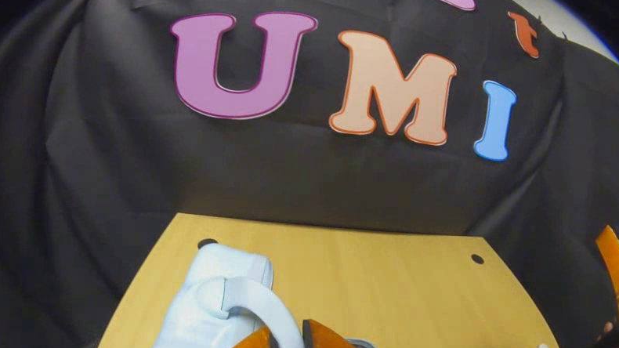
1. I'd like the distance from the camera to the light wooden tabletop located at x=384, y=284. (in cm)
roughly 52.4 cm
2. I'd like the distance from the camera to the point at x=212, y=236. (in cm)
roughly 60.6 cm
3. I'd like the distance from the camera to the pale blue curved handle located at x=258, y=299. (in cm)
roughly 11.9 cm
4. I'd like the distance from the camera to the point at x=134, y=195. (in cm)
roughly 60.2 cm
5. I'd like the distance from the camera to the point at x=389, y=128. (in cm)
roughly 59.6 cm
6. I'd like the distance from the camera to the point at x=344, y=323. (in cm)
roughly 40.5 cm
